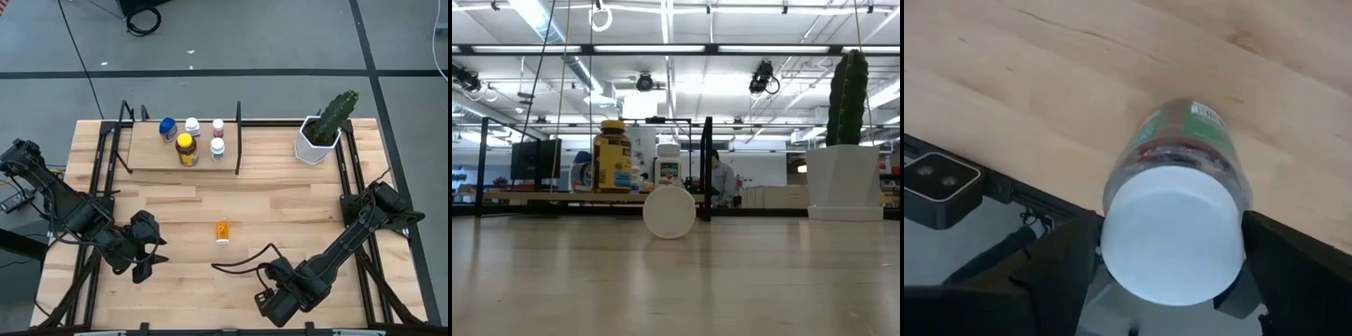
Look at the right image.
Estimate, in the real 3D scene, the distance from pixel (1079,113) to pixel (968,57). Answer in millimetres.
85 millimetres.

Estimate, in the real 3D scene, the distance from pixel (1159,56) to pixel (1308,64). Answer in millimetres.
87 millimetres.

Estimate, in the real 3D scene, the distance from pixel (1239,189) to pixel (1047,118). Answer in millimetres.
153 millimetres.

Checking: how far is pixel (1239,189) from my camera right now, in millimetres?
109 millimetres.

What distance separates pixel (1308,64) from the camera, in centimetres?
17.1 centimetres.

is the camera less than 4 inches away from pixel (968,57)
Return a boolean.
False

